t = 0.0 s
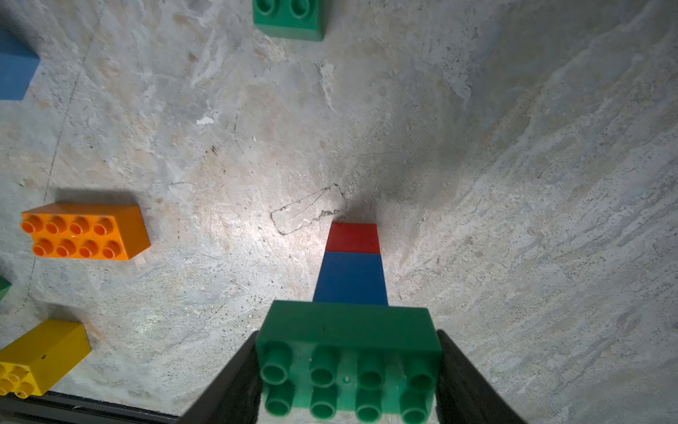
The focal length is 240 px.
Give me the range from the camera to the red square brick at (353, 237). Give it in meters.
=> Looks like 0.153 metres.
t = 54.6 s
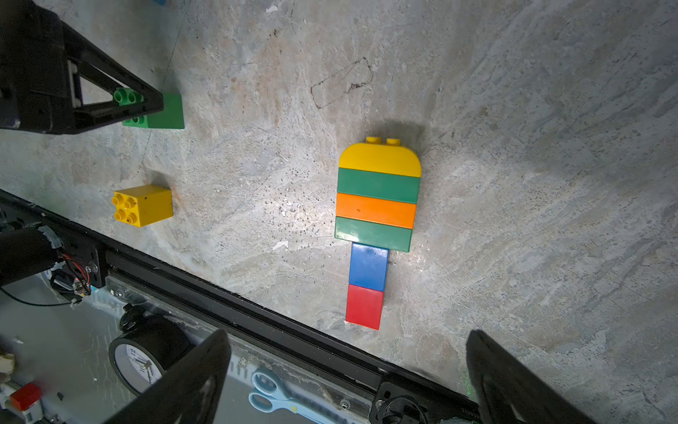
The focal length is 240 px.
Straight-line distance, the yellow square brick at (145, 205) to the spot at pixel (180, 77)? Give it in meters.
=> The distance is about 0.131 metres.
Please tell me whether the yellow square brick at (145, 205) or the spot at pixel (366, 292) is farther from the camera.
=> I'd go with the yellow square brick at (145, 205).
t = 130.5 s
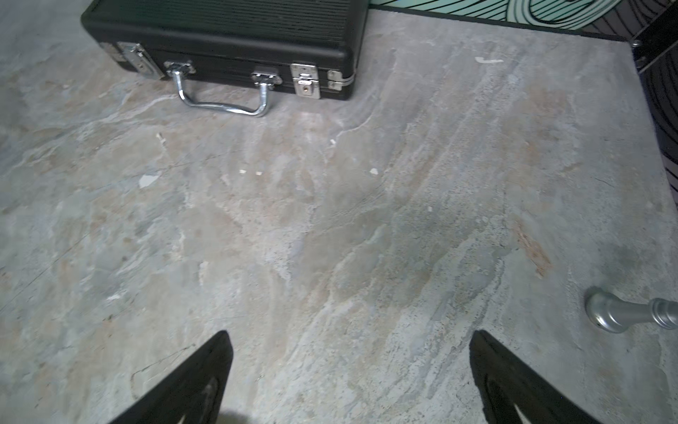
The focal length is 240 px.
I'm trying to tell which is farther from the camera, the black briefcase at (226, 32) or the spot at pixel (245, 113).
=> The farther one is the spot at pixel (245, 113).
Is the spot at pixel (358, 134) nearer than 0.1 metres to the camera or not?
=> No
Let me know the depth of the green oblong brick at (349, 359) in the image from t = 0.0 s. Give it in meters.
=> 0.078 metres, roughly.
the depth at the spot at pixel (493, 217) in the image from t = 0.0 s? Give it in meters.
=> Close to 0.164 metres.
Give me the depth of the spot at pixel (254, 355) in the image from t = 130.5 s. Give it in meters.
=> Close to 0.205 metres.
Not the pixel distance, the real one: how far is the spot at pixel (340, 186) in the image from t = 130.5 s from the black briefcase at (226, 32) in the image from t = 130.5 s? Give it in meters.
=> 0.189 metres
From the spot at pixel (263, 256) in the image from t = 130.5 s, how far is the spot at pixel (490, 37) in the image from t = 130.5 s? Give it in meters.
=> I get 0.412 metres.
